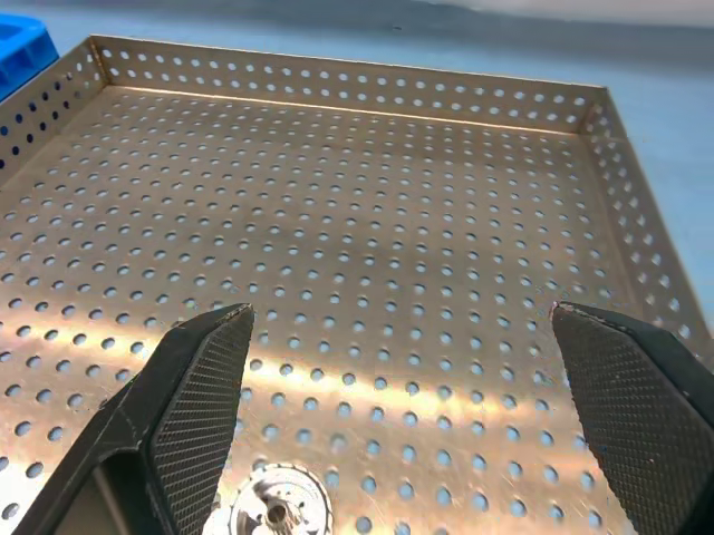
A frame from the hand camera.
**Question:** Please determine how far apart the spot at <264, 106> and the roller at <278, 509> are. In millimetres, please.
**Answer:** 327 mm.

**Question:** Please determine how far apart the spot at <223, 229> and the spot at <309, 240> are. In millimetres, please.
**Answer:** 59 mm.

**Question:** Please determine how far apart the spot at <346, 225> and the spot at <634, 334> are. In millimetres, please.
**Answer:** 238 mm.

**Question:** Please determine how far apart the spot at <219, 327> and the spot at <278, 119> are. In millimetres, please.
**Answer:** 330 mm.

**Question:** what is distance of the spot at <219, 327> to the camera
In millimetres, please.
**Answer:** 84 mm.

